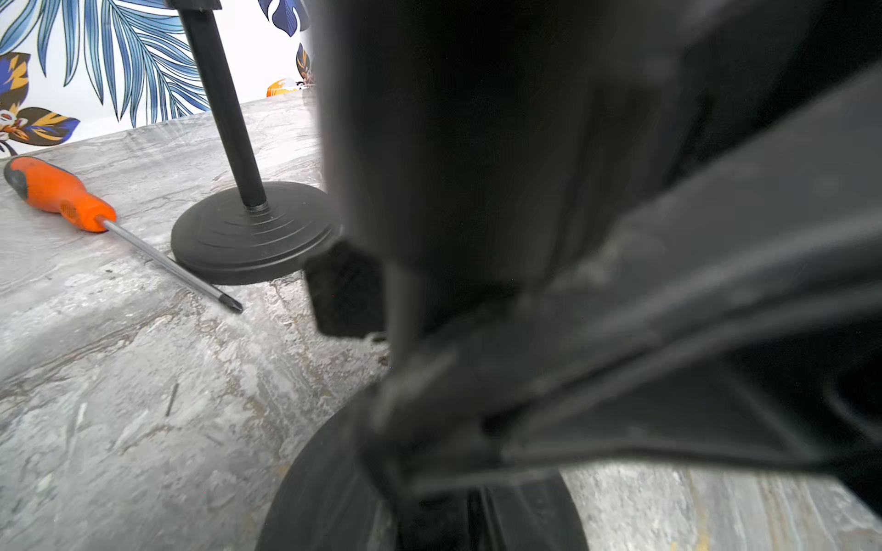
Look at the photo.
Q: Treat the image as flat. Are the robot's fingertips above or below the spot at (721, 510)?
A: In the image, the robot's fingertips are above the spot at (721, 510).
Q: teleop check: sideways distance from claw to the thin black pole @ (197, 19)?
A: 12.1 centimetres left to line up with the thin black pole @ (197, 19).
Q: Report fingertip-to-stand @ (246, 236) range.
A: The fingertips are 18.2 centimetres from the stand @ (246, 236).
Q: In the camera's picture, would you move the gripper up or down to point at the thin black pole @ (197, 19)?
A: Up, in the image.
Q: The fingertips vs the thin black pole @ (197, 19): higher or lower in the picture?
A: In the picture, the fingertips appear lower than the thin black pole @ (197, 19).
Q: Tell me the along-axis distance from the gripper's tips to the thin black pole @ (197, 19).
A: 12.9 centimetres more.
